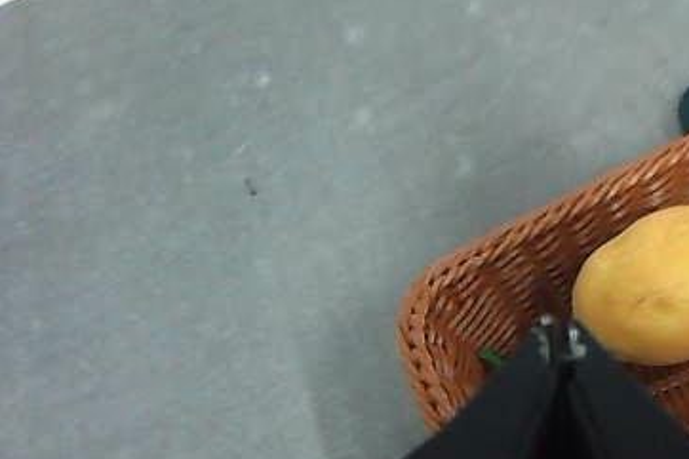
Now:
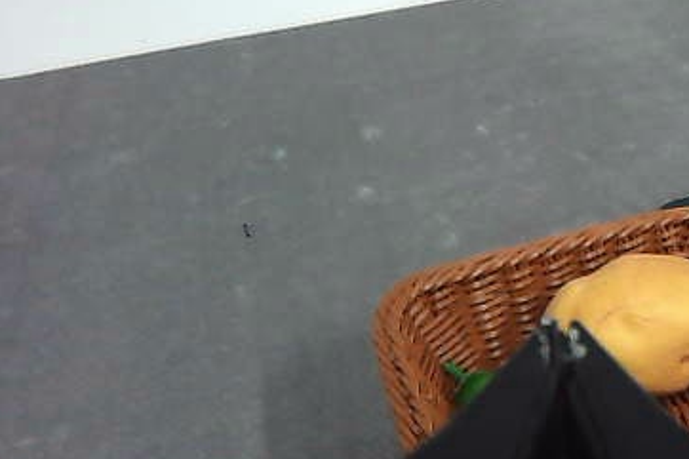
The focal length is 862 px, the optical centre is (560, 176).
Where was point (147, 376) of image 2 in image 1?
[192, 379]
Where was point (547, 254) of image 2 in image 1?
[569, 215]
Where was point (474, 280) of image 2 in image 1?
[496, 260]
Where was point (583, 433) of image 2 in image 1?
on the gripper
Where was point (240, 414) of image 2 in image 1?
[291, 410]
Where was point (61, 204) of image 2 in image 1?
[57, 182]
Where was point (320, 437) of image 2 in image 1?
[373, 426]
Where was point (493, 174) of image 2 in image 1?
[495, 69]
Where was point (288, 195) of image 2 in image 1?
[283, 133]
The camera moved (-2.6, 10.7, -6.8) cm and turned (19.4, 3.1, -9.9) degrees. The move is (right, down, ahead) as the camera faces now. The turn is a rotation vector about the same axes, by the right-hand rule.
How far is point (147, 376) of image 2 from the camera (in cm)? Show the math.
Match in image 1: (192, 379)
Lens distortion: small
With the camera's turn undone = (192, 379) rotated by (-19.4, -3.1, 9.9) degrees = (15, 650)
Shift in y = 650 - 376 = 274 px
Pixels from centre = 650 - 176 = 474 px
Depth = (focal length * move down - pixels from centre * move ahead) / shift = (862 * 10.7 - 474 * (-6.8)) / 274 = (9223.4 - (-3223.2)) / 274 = 12446.6 / 274 = 45.4 cm
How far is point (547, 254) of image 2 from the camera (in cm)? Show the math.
Match in image 1: (569, 215)
Lens distortion: small
With the camera's turn undone = (569, 215) rotated by (-19.4, -3.1, 9.9) degrees = (487, 520)
Shift in y = 520 - 254 = 266 px
Pixels from centre = 520 - 176 = 344 px
Depth = (focal length * move down - pixels from centre * move ahead) / shift = (862 * 10.7 - 344 * (-6.8)) / 266 = (9223.4 - (-2339.2)) / 266 = 11562.6 / 266 = 43.5 cm
